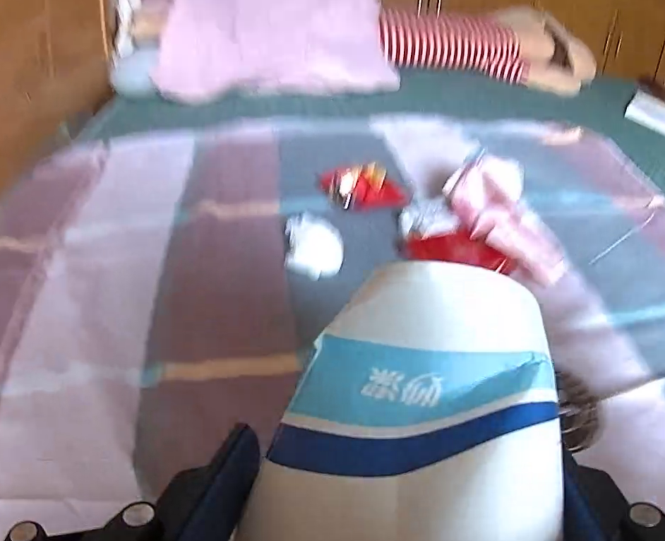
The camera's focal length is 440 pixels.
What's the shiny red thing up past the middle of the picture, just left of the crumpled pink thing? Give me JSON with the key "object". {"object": "red wrapper"}
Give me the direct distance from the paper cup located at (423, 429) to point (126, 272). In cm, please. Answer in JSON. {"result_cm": 38.6}
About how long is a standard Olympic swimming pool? A standard Olympic swimming pool is 50 metres long.
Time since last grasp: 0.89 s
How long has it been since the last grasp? 0.89 s
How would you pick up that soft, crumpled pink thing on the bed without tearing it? Pinch a fold gently
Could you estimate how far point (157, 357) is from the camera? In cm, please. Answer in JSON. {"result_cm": 31.7}
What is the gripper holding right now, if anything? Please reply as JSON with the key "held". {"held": "white paper cup with blue bands"}
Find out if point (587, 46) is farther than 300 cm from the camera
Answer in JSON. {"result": false}
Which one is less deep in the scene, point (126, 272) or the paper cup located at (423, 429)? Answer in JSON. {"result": "paper cup located at (423, 429)"}
